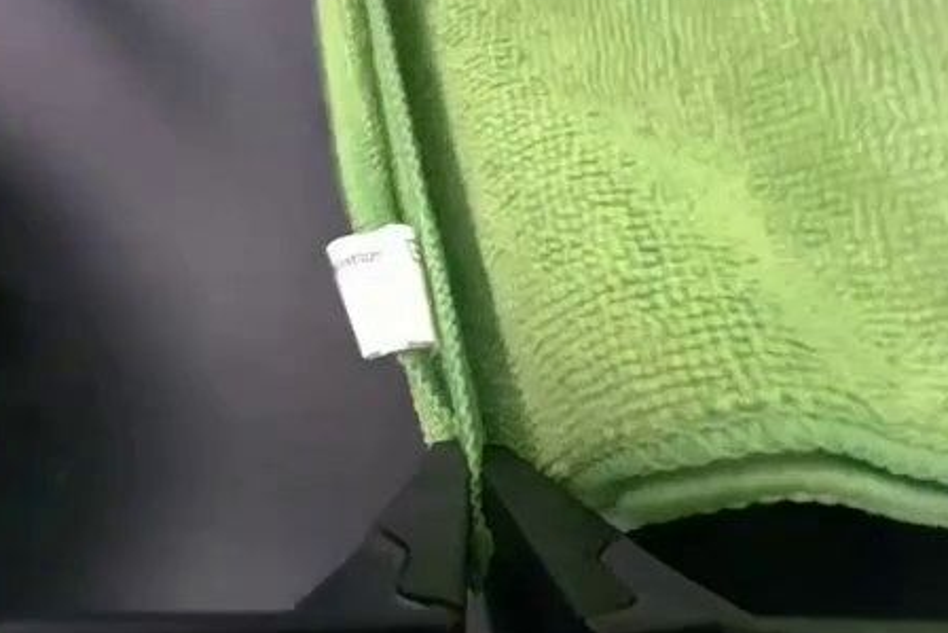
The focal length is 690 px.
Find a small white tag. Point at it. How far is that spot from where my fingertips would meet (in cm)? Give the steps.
Where the fingertips would meet: at (479, 467), depth ≈ 10.9 cm
Small white tag: at (377, 288), depth ≈ 11.5 cm
Ahead = object depth - fingertip depth = 11.5 - 10.9 = 0.6 cm
Right of the fingertips ≈ -1.6 cm
Down from the fingertips ≈ -2.9 cm
Total distance = √(ahead² + right² + down²) = √(0.6² + (-1.6)² + (-2.9)²) = 3.4 cm
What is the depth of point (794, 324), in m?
0.092
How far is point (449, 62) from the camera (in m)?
0.126
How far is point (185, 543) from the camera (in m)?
0.166
